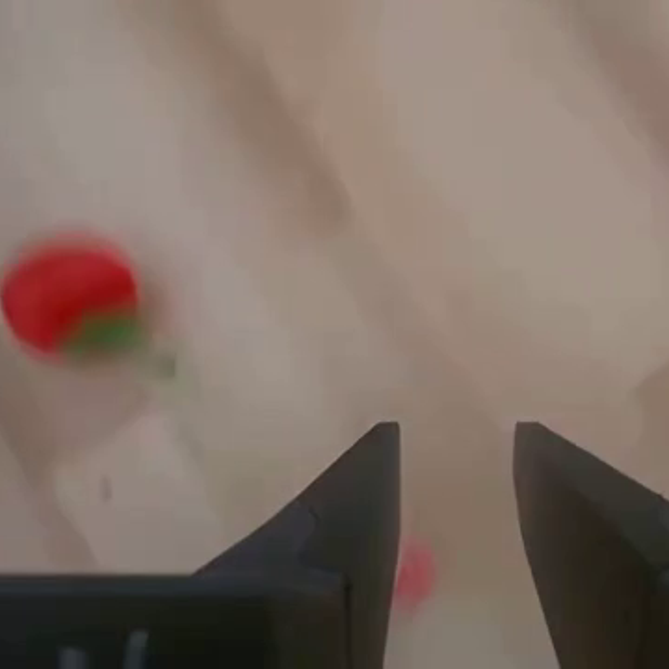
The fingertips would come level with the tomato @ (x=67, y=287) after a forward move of 8.4 centimeters.
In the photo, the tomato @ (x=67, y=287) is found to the left of the gripper.
